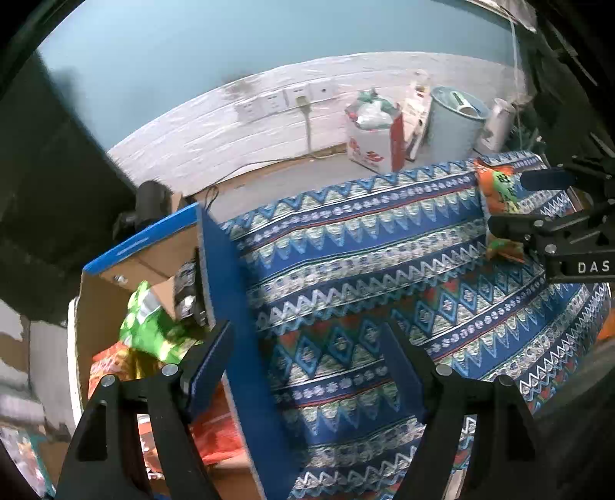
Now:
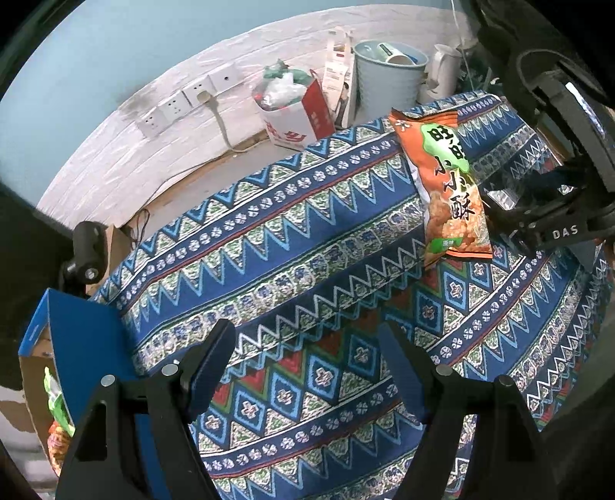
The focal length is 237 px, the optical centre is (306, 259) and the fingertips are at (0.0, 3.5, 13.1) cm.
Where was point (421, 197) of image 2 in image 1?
[484, 217]
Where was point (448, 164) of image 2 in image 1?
[506, 198]
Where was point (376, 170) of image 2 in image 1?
[460, 194]
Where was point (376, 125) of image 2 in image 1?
[462, 165]
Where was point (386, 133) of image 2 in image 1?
[468, 171]
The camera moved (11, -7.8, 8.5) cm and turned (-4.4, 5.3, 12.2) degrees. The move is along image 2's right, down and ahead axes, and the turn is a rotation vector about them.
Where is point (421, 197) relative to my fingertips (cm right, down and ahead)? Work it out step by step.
Match in image 1: (484, 217)
Lens distortion: too large to triangulate
Estimated depth: about 21.0 cm
Right of the camera: about 11.4 cm
Down from the camera: about -6.1 cm
From the fingertips = (right, down, depth) - fingertips = (11.4, -6.1, 21.0) - (0.0, 3.5, 13.1) = (11.4, -9.6, 7.9) cm
Between the fingers? no
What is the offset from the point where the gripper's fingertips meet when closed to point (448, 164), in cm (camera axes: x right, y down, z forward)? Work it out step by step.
Match in image 1: (506, 198)
Lens distortion: too large to triangulate
Estimated depth: about 15.8 cm
Right of the camera: about 11.8 cm
Down from the camera: about -7.9 cm
From the fingertips = (right, down, depth) - fingertips = (11.8, -7.9, 15.8) - (0.0, 3.5, 13.1) = (11.8, -11.4, 2.7) cm
Between the fingers? no
